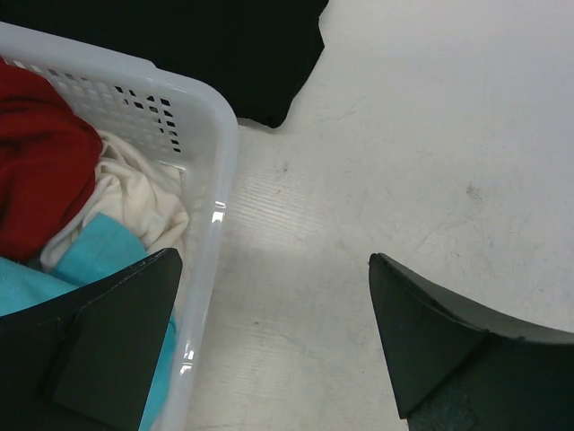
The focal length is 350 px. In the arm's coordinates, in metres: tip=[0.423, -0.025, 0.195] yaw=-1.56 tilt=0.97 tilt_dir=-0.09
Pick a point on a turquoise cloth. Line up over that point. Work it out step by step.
Turquoise cloth: at (106, 247)
Where the gripper would land: (254, 252)
Gap right in the picture ≈ -0.100 m
Gap up in the picture ≈ 0.004 m
Picture right, in the arm's axes = (cos(yaw), sin(yaw)) = (cos(-1.56), sin(-1.56)) = (0.011, -1.000)
Picture up, in the arm's axes = (-sin(yaw), cos(yaw)) = (1.000, 0.011)
Move = gap right × picture right + gap up × picture up = -0.100 × (0.011, -1.000) + 0.004 × (1.000, 0.011) = (0.003, 0.100) m
Target = tip + move = (0.423, -0.025) + (0.003, 0.100) = (0.426, 0.075) m
Distance to move = √(0.003² + 0.100²) = 0.100 m
Lined up before moving (within 0.02 m)? 0.100 ≥ 0.02, so no
